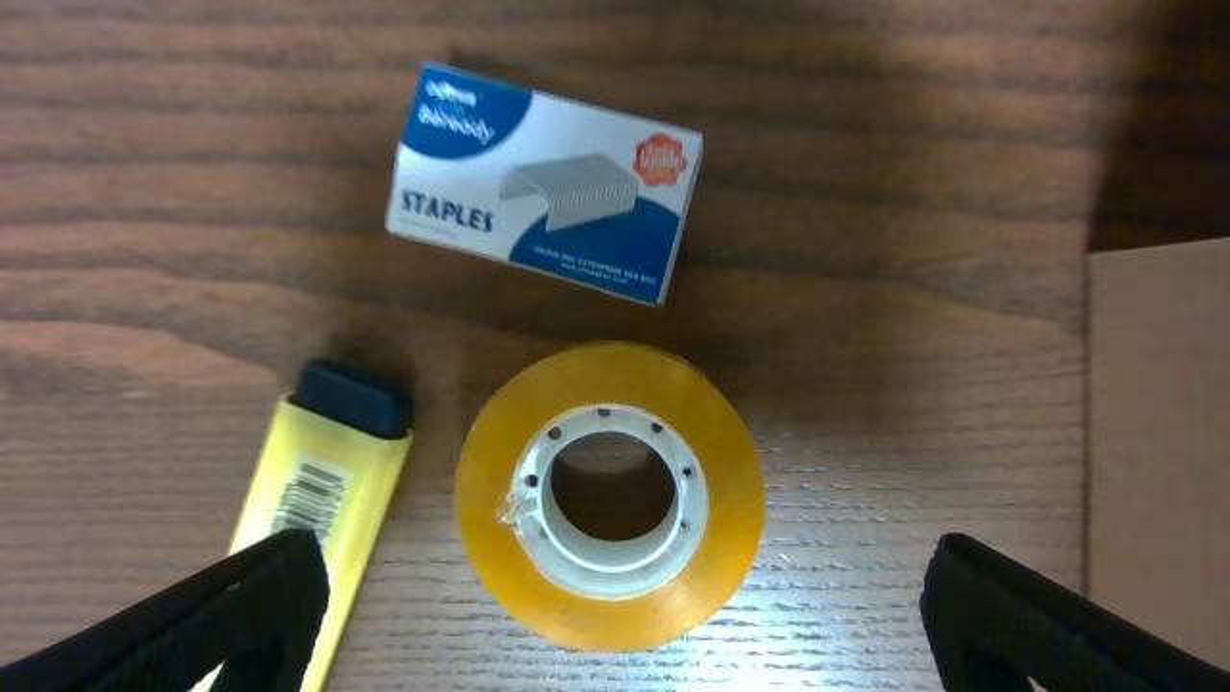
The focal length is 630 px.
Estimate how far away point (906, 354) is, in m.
0.124
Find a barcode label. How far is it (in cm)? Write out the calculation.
Pixel: (314, 493)
Endpoints: (284, 492), (339, 511)
Size in pixels = sqrt((339 - 284)**2 + (511 - 492)**2) = 58 px
Real size ~ 1.1 cm
Depth = focal length * real size / size in pixels = 630 * 1.1 / 58 = 11.9 cm
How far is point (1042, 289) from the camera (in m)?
0.122
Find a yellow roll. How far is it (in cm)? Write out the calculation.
Pixel: (629, 593)
Endpoints: (502, 389), (719, 607)
Size in pixels = sqrt((719 - 502)**2 + (607 - 389)**2) = 308 px
Real size ~ 5.5 cm
Depth = focal length * real size / size in pixels = 630 * 5.5 / 308 = 11.2 cm
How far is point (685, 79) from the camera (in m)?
0.121
